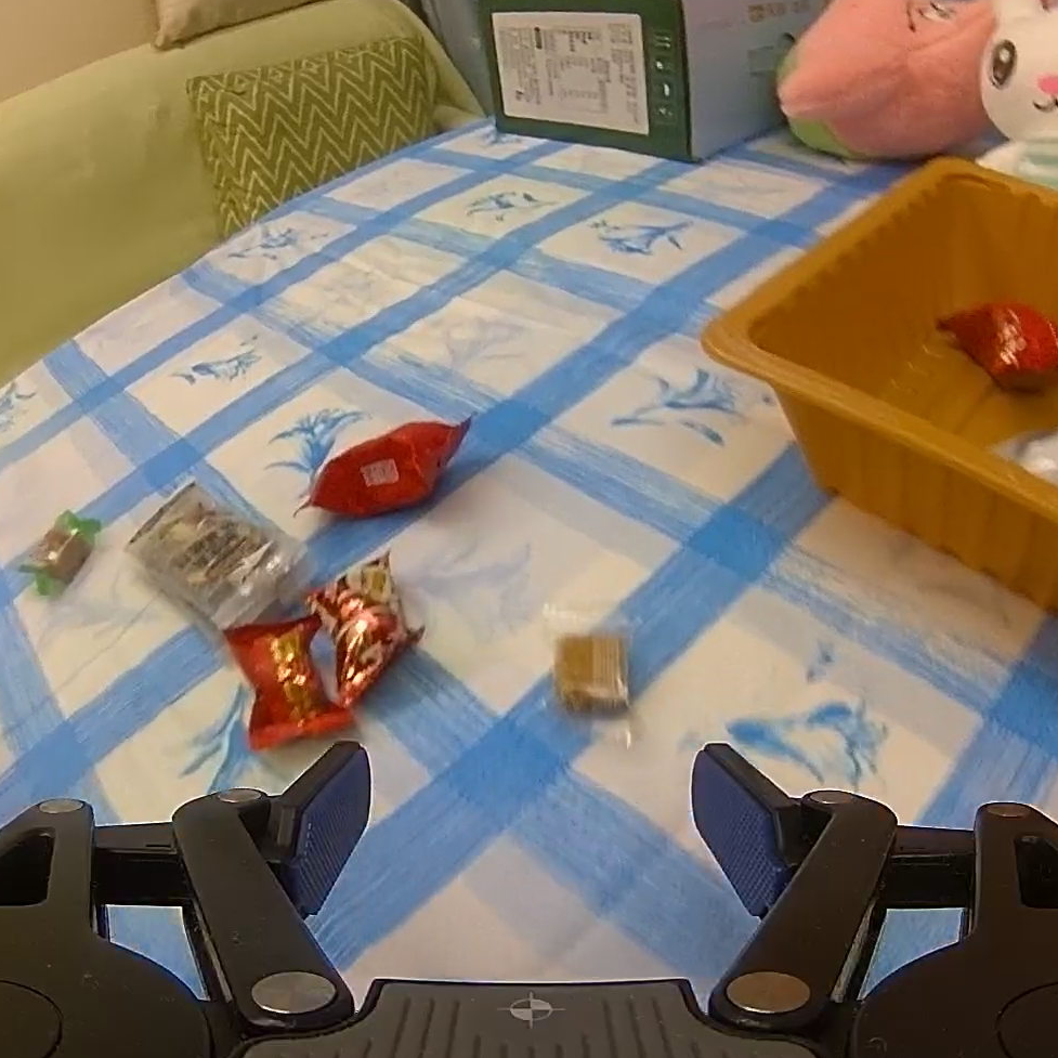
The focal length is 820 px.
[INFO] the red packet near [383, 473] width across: 2.8 cm
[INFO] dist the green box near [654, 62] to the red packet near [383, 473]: 39.1 cm
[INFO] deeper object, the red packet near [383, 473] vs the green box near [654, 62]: the green box
